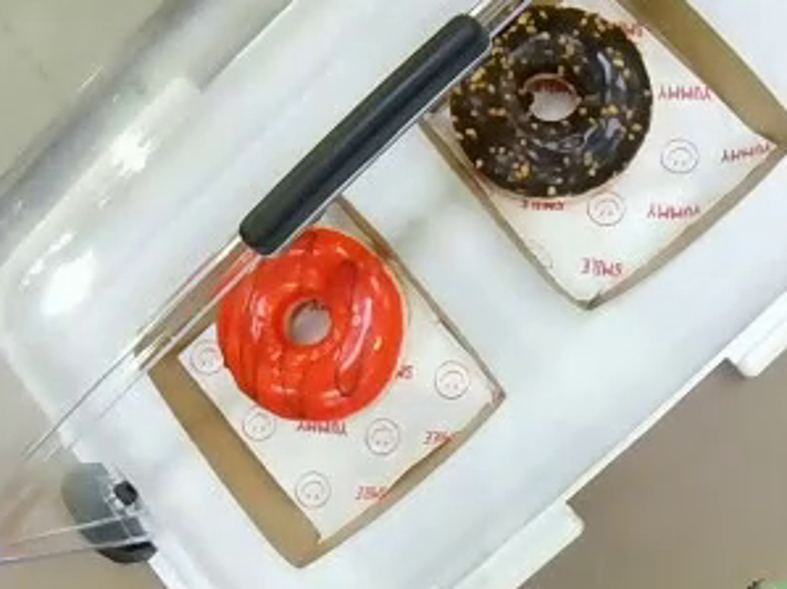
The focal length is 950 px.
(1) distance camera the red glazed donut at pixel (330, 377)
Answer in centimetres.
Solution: 43.7
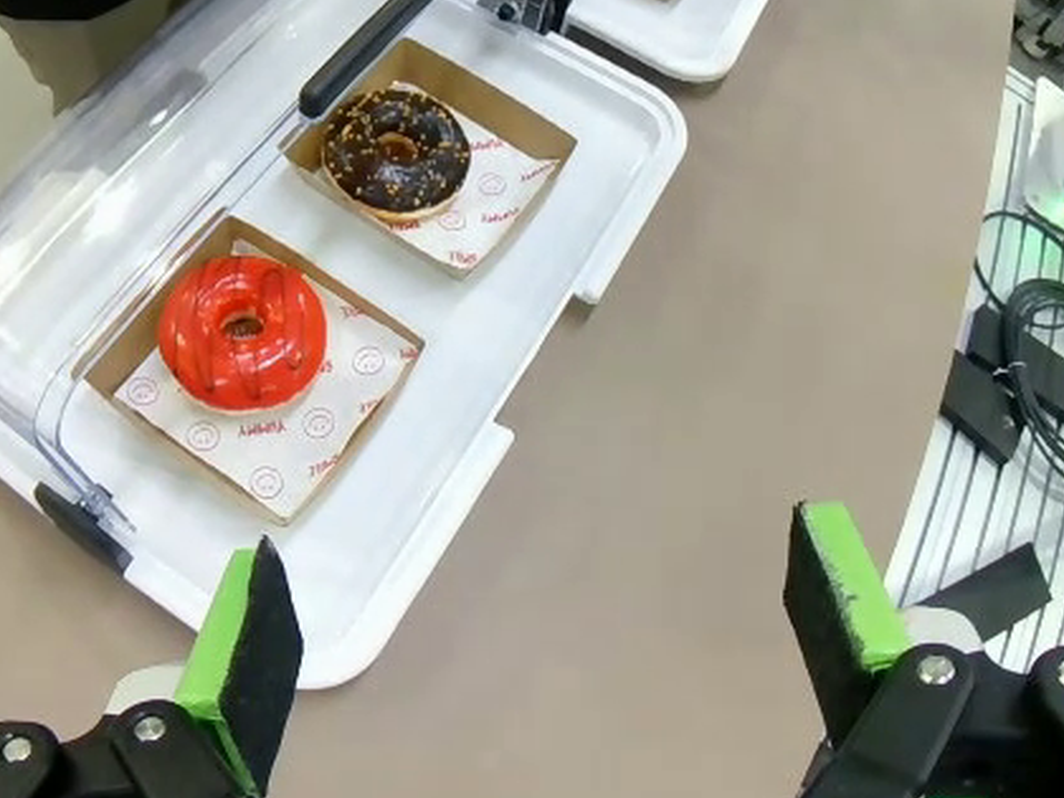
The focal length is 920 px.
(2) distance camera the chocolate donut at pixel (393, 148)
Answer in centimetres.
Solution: 56.8
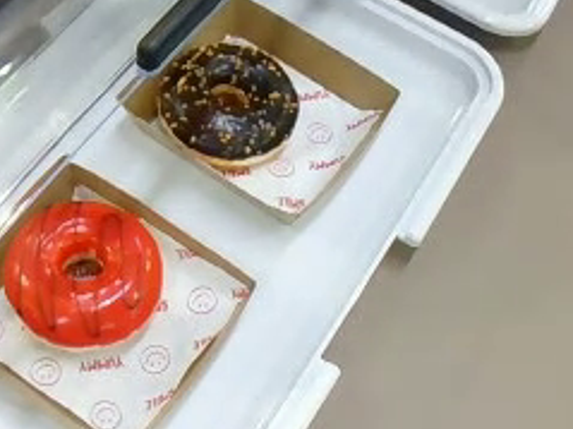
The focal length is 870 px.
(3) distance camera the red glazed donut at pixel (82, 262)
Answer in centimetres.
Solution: 49.6
